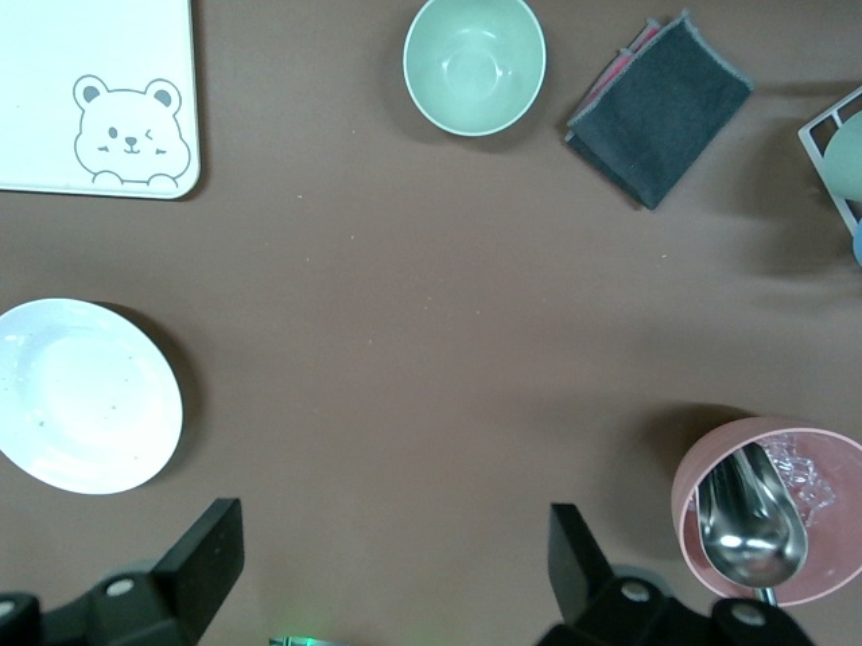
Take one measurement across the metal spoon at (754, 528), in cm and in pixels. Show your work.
Real size ≈ 9.9 cm
Endpoints: (706, 555), (794, 506)
Size in pixels = √((794 - 706)² + (555 - 506)²) = 101 px
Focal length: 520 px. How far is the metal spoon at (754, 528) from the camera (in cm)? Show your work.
Depth = focal length · real size / size in pixels = 520 · 9.9 / 101 = 51.0 cm
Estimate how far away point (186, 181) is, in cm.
51.9
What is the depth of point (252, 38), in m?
0.487
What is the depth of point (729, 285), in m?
0.534
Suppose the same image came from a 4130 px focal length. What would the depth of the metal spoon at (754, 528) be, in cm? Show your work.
Depth = focal length · real size / size in pixels = 4130 · 9.9 / 101 = 404.8 cm
